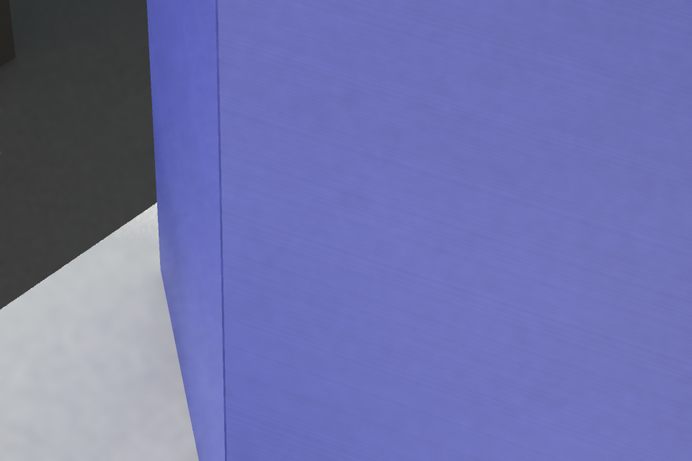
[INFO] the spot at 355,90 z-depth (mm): 751
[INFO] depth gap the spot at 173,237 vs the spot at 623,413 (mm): 296
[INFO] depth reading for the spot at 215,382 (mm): 960
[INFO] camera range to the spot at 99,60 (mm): 2467
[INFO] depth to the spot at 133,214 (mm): 2263
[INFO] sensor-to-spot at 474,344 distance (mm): 815
